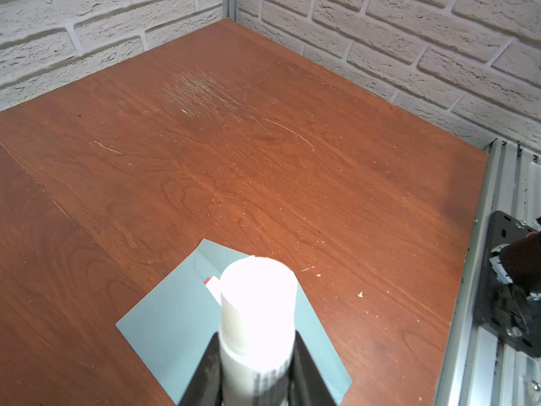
> Which is further off, point (72,250) or point (488,266)?
Point (488,266)
> Relative to the camera, is point (143,186) farther off than point (314,320)? (yes/no)
Yes
> which is deeper point (98,283) or point (225,276)
Point (98,283)
> How much distance separates the camera from point (319,83)?
Approximately 0.539 m
> how far apart point (72,250) and point (488,266)
Approximately 0.553 m
